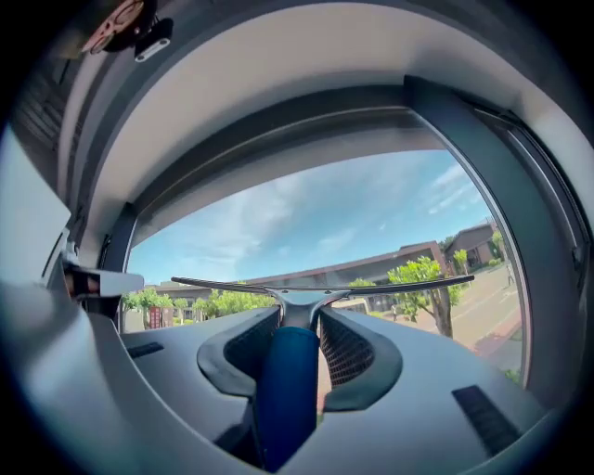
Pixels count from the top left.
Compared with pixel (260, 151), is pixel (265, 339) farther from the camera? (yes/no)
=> no
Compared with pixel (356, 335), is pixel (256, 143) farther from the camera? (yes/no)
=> yes
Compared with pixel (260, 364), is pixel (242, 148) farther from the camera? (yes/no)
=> yes
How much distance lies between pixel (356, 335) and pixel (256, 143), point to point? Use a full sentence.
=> The distance separating pixel (356, 335) and pixel (256, 143) is roughly 597 mm.
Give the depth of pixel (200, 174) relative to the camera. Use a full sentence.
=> Pixel (200, 174) lies at roughly 508 mm from the camera.
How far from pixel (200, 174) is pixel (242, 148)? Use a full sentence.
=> The vector from pixel (242, 148) to pixel (200, 174) has a length of 236 mm.
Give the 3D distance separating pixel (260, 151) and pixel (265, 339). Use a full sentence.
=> As the crow flies, pixel (260, 151) to pixel (265, 339) is 580 mm.
